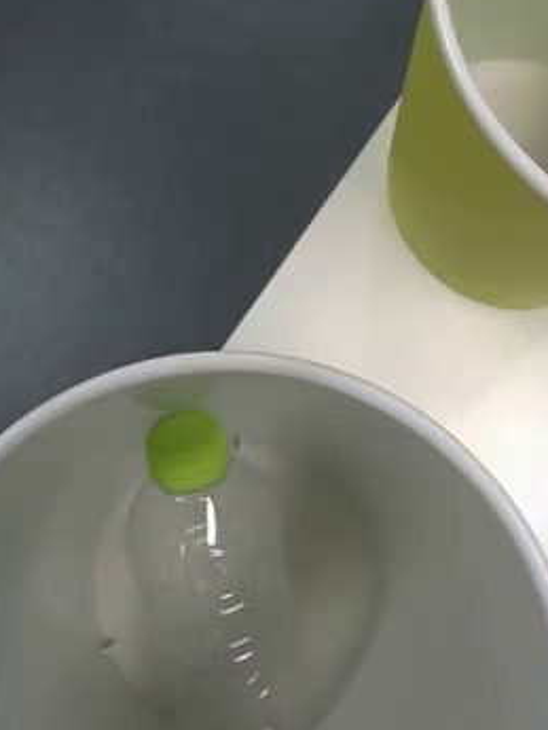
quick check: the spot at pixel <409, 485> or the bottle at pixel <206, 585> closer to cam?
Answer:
The spot at pixel <409, 485> is the nearer one.
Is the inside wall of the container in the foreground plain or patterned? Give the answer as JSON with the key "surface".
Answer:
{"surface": "plain"}
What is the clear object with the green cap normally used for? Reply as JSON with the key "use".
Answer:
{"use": "holding drinks"}
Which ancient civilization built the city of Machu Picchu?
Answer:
Machu Picchu was built by the Inca.
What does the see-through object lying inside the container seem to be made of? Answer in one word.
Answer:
Plastic
